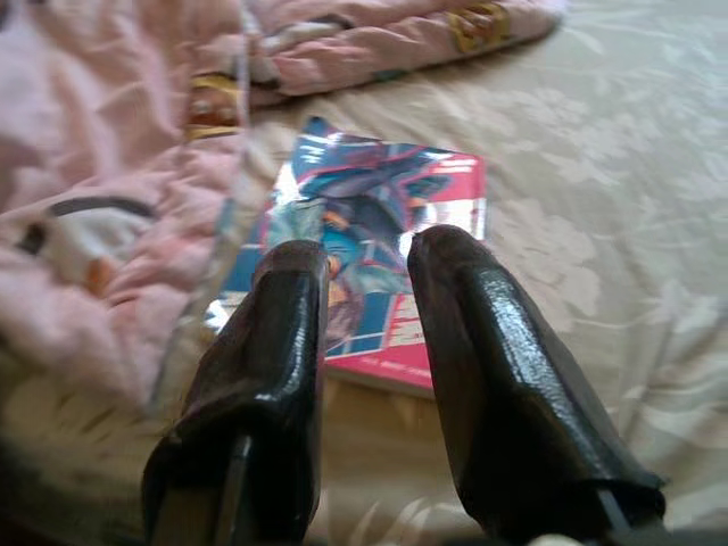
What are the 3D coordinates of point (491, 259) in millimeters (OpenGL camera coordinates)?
(22, 1, -78)

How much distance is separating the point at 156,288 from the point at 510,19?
0.453 meters

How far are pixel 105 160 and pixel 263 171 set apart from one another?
0.108 m

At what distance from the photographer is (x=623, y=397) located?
9.31 inches

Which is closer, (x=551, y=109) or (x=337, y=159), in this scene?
(x=337, y=159)

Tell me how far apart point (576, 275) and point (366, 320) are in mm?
142

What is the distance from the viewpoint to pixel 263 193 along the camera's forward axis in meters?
0.337

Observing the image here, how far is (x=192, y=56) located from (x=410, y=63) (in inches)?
8.10

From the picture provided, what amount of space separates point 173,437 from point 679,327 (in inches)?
11.54

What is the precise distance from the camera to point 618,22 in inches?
22.77

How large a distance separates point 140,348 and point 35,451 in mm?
88

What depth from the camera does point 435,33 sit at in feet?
1.482

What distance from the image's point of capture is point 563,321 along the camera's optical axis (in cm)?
26.7

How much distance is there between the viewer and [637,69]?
1.616ft

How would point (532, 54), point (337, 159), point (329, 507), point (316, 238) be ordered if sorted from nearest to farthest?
1. point (329, 507)
2. point (316, 238)
3. point (337, 159)
4. point (532, 54)

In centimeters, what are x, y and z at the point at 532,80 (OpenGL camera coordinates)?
(17.8, 19.5, -46.8)

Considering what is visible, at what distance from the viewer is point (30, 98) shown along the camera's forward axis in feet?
0.996

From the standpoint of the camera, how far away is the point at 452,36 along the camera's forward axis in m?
0.458

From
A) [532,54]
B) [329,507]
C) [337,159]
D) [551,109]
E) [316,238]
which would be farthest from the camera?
[532,54]

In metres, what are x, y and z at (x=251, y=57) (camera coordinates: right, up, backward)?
(-0.094, 0.183, -0.394)

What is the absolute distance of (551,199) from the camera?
342 mm

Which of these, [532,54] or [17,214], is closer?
[17,214]

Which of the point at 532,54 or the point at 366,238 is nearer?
the point at 366,238
